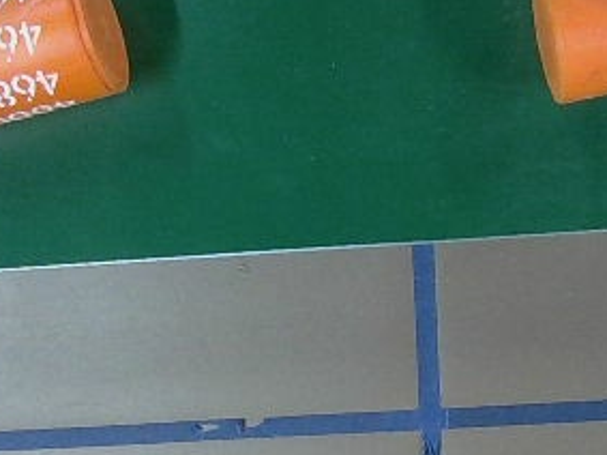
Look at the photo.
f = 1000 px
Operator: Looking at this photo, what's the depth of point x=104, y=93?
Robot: About 0.37 m
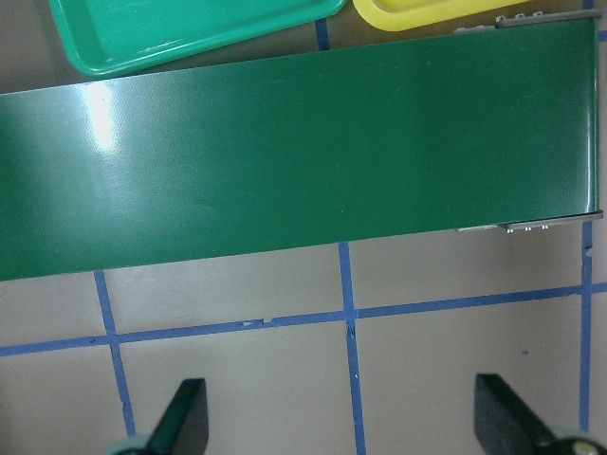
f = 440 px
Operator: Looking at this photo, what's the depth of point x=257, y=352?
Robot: About 0.46 m
